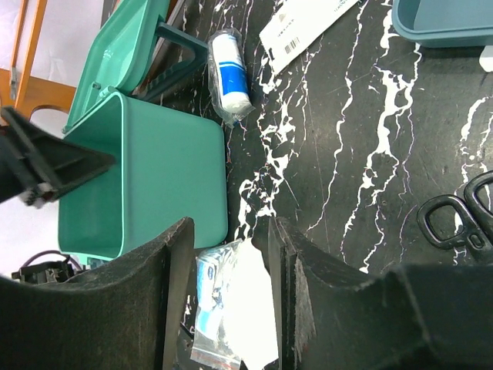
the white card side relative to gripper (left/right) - Right
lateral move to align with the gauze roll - Left by 6 mm
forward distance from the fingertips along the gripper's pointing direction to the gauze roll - 210 mm
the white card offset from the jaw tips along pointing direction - 209 mm
